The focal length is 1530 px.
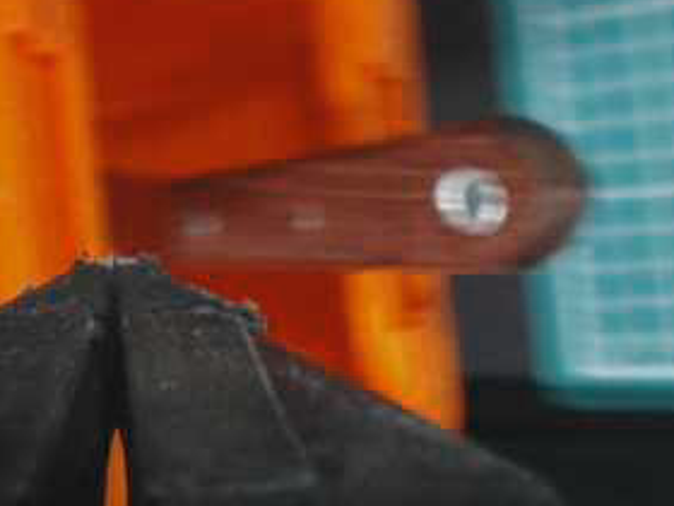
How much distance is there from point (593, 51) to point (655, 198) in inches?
1.80

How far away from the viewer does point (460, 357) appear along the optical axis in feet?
1.572

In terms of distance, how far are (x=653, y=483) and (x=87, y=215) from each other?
259mm

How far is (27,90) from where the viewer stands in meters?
0.221

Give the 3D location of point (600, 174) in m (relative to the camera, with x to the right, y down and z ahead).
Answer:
(0.075, -0.022, 0.451)

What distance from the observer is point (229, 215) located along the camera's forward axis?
1.019 feet

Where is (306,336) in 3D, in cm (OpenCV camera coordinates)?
(-0.6, 1.8, 32.6)

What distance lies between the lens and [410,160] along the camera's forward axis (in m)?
0.273

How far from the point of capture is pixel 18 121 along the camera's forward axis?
21.8cm

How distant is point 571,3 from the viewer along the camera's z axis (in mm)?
452

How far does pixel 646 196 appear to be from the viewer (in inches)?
17.48

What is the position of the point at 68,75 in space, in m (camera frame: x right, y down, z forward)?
(-0.040, -0.027, 0.226)

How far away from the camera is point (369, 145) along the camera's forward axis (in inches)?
11.12

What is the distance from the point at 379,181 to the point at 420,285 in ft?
0.119

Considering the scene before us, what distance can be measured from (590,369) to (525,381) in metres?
0.021

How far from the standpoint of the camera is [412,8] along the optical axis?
48.0cm

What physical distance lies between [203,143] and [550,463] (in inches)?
6.40
